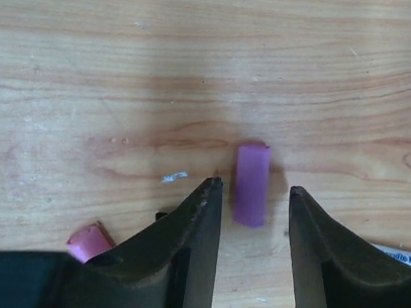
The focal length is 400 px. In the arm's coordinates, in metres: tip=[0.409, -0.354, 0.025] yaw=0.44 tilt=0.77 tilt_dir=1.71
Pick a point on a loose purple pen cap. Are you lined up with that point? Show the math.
Loose purple pen cap: pixel (251, 171)
Where the gripper would land if lowered vertically: (252, 192)
Error right in the image ≈ -0.001 m
Error up in the image ≈ 0.008 m
Image right, in the arm's axes = (cos(yaw), sin(yaw)) = (cos(0.44), sin(0.44)) = (0.905, 0.426)
Image up, in the arm's axes = (-sin(yaw), cos(yaw)) = (-0.426, 0.905)
Move = error right * image right + error up * image up = -0.001 * (0.905, 0.426) + 0.008 * (-0.426, 0.905) = (-0.004, 0.007) m
New position = tip + move = (0.409, -0.354) + (-0.004, 0.007) = (0.405, -0.347) m
Length of the move = sqrt((-0.004)^2 + 0.007^2) = 0.008 m
Lined up (within 0.02 m)? 0.008 < 0.02, so yes
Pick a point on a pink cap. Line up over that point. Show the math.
Pink cap: pixel (89, 243)
Where the gripper would land if lowered vertically: (252, 192)
Error right in the image ≈ -0.059 m
Error up in the image ≈ -0.014 m
Image right, in the arm's axes = (cos(yaw), sin(yaw)) = (cos(0.44), sin(0.44)) = (0.905, 0.426)
Image up, in the arm's axes = (-sin(yaw), cos(yaw)) = (-0.426, 0.905)
Move = error right * image right + error up * image up = -0.059 * (0.905, 0.426) + (-0.014) * (-0.426, 0.905) = (-0.047, -0.038) m
New position = tip + move = (0.409, -0.354) + (-0.047, -0.038) = (0.362, -0.392) m
Length of the move = sqrt((-0.047)^2 + (-0.038)^2) = 0.060 m
Already lined up (within 0.02 m)? 0.060 >= 0.02, so no
